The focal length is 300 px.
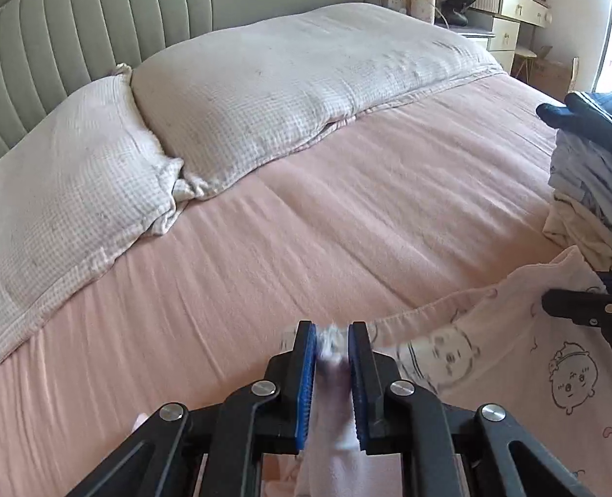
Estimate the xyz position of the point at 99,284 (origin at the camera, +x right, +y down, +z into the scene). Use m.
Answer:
(-0.174, 0.030, 0.208)

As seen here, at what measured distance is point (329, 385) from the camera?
0.130 metres

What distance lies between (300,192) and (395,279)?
0.356 feet

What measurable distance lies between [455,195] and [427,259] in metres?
0.074

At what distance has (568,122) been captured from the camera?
0.475ft

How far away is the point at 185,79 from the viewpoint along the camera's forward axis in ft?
1.056

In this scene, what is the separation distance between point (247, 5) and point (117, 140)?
1.219 feet

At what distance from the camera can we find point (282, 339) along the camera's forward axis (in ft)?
0.532

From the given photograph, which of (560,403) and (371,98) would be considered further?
(371,98)

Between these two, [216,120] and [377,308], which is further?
[216,120]

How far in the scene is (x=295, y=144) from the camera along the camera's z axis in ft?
0.914

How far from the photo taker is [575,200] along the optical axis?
157 mm

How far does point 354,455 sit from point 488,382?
8.1 cm

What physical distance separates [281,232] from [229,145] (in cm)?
10.2

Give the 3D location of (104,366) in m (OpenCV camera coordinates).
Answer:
(-0.142, 0.081, 0.164)

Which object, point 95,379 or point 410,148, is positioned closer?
point 95,379

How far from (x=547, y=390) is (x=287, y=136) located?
28.8cm

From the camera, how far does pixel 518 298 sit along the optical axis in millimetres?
148

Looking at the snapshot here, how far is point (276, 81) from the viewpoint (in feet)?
0.942

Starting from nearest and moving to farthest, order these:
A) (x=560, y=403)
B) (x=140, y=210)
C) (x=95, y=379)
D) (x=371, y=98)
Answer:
(x=560, y=403)
(x=95, y=379)
(x=140, y=210)
(x=371, y=98)

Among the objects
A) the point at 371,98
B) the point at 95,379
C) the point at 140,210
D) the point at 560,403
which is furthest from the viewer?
the point at 371,98

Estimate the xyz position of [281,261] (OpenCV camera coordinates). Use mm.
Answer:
(-16, 9, 203)

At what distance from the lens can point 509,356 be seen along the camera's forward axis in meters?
0.134
